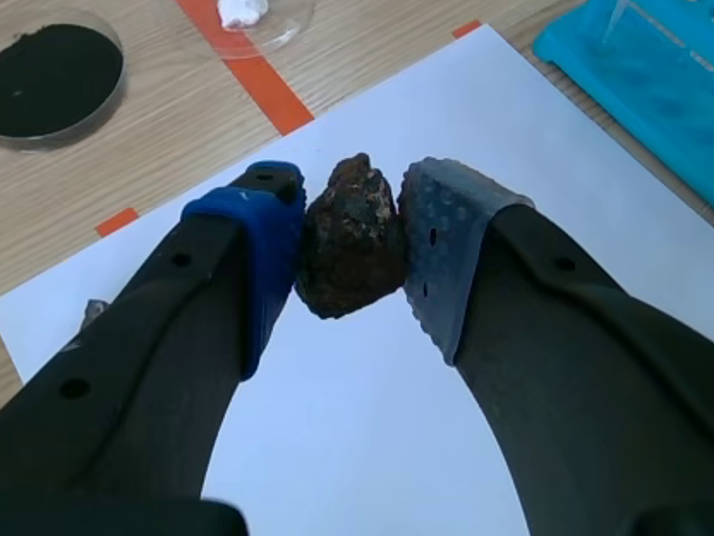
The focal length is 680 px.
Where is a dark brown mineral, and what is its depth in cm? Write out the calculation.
Position in the image: (352, 265)
Opposite edges: (350, 158), (350, 311)
Span in pixels = 311 - 158 = 153 px
Real span ~ 3.0 cm
Depth = focal length * real span / span in pixels = 680 * 3.0 / 153 = 13.3 cm
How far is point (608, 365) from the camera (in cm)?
8.2
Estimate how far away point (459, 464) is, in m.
0.265
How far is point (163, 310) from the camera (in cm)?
8.8
